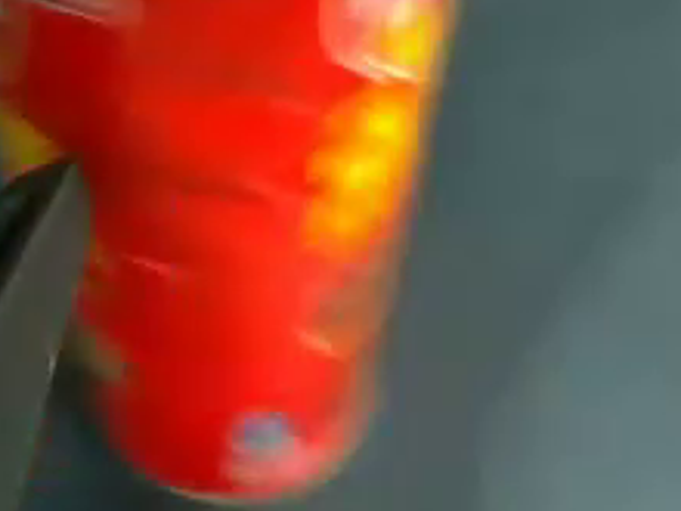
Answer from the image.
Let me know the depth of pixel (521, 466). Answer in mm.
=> ~256 mm.
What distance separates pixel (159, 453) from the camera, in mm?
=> ~220 mm.
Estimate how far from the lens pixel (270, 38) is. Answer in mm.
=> ~106 mm.
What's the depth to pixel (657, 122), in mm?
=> ~315 mm.
